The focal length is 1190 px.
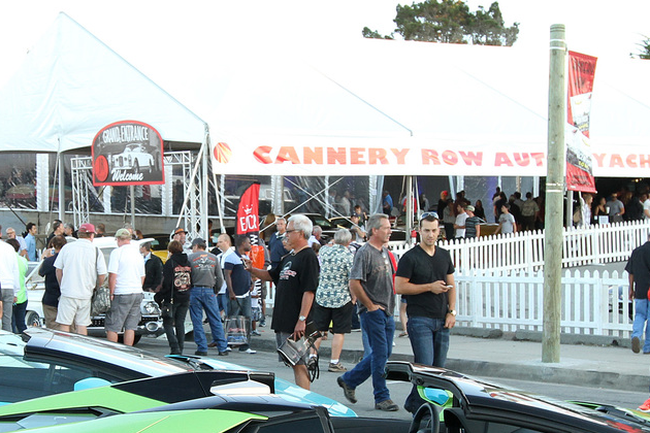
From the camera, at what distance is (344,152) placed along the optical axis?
24.0 m

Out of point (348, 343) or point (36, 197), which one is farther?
point (36, 197)

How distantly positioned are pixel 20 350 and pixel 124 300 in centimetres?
814

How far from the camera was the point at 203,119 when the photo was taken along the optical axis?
896 inches

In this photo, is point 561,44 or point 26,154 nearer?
point 561,44

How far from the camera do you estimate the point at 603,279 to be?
16385mm

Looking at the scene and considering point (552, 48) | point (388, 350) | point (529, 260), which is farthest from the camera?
point (529, 260)

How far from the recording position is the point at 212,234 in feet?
84.1

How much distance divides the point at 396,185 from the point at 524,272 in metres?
17.9

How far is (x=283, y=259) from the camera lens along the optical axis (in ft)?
67.8

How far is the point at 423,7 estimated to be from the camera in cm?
7996

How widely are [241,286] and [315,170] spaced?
6.40 meters

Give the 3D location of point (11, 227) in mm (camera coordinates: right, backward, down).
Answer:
(-8343, -31173, 264)

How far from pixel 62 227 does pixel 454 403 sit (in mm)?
15364

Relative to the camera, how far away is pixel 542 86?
32159 millimetres

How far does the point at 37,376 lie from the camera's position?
21.7ft

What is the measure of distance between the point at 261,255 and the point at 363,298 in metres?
10.2

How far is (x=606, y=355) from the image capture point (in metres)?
15.6

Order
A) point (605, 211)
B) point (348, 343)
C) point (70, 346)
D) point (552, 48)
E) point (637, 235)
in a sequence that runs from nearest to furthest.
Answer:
point (70, 346)
point (552, 48)
point (348, 343)
point (637, 235)
point (605, 211)

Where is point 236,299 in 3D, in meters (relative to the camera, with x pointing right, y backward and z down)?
(-1.32, -17.65, 1.24)

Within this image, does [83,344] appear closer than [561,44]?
Yes

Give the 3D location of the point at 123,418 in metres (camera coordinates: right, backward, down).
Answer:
(-0.75, -4.33, 0.75)

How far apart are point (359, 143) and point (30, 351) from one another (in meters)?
17.9
